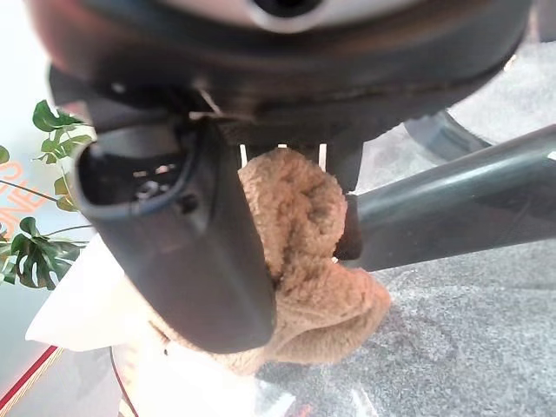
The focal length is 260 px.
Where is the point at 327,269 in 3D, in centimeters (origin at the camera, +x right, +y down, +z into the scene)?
(1.7, 1.9, 9.3)

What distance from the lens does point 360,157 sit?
107 millimetres

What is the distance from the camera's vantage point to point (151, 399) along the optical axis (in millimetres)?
778

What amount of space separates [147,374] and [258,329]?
102.0cm

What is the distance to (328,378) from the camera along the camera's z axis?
1.673ft

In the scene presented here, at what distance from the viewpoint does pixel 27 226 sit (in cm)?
101.6

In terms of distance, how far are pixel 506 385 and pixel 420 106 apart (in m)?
0.480

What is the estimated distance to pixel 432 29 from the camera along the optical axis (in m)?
0.043

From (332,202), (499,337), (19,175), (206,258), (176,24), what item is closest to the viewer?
(176,24)

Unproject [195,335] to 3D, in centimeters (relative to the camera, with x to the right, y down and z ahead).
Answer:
(-2.4, 3.4, 7.5)

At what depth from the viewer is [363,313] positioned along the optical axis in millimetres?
106

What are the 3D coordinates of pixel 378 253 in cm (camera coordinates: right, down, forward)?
(8.6, 3.1, 22.7)

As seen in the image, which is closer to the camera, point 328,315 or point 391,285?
point 328,315

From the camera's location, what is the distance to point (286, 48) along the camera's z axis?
0.047 meters

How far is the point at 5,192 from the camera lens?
116.3cm

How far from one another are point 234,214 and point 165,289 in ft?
0.083

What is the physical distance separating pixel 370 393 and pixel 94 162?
0.544m

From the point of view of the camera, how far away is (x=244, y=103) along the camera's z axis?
0.055 meters

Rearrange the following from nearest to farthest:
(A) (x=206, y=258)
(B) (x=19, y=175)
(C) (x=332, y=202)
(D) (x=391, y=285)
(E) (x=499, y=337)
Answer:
(A) (x=206, y=258)
(C) (x=332, y=202)
(E) (x=499, y=337)
(D) (x=391, y=285)
(B) (x=19, y=175)

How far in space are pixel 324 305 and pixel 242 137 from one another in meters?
0.064

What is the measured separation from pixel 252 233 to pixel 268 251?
0.015m

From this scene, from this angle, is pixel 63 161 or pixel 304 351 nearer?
pixel 304 351

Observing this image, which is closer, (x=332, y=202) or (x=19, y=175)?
(x=332, y=202)
